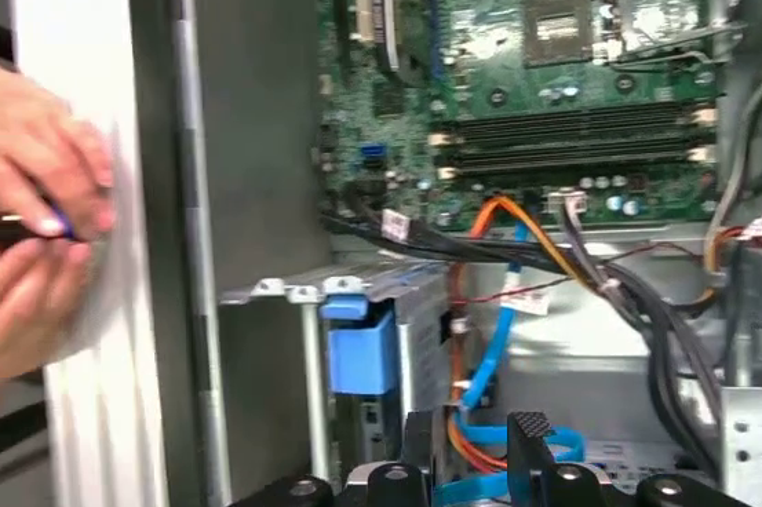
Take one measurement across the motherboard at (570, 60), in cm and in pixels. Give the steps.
Physical size ≈ 25.0 cm
Edges: (320, 60), (721, 60)
Apparent size = 721 − 320 = 401 px
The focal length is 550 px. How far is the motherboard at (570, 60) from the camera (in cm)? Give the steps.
Distance from the camera = focal length × physical size / apparent size = 550 × 25.0 / 401 = 34.3 cm
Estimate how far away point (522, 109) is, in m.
0.34
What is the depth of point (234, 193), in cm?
25.8
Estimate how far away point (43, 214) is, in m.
0.40
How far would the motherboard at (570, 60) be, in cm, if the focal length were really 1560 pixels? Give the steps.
Distance from the camera = focal length × physical size / apparent size = 1560 × 25.0 / 401 = 97.3 cm
